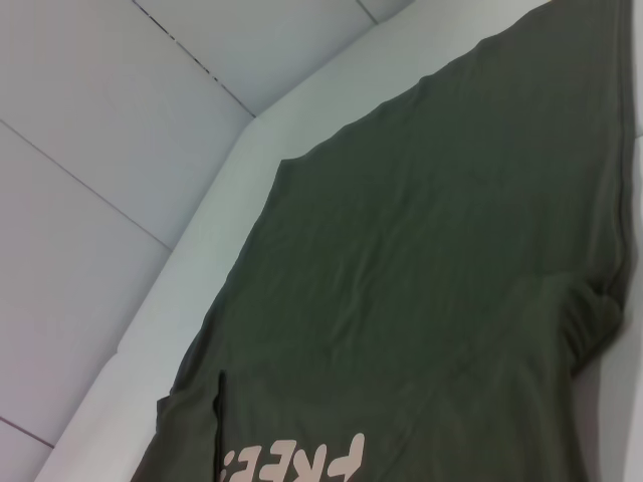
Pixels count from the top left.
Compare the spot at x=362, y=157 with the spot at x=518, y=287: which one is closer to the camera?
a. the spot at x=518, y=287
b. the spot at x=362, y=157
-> a. the spot at x=518, y=287
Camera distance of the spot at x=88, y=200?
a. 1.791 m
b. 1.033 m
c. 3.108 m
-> b. 1.033 m
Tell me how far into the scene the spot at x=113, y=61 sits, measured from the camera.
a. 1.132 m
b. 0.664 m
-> a. 1.132 m
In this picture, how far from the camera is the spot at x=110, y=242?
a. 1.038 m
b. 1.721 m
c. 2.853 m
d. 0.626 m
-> a. 1.038 m
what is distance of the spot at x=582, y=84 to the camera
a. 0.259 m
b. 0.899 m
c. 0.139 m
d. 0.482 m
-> d. 0.482 m
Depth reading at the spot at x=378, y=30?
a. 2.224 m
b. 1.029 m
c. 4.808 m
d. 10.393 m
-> b. 1.029 m
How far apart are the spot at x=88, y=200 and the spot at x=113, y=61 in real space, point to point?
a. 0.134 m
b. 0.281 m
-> b. 0.281 m
